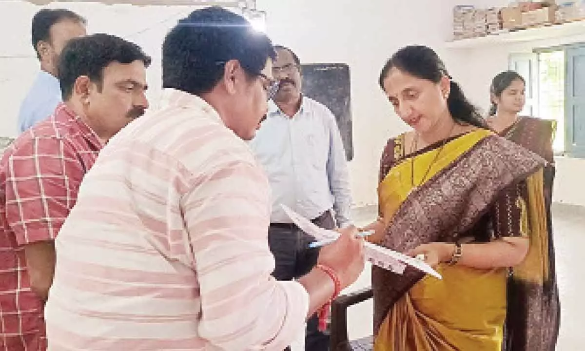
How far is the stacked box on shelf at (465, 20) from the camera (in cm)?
683.6
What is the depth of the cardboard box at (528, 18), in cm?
599.6
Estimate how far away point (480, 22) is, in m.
6.637
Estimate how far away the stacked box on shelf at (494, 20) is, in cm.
646.1
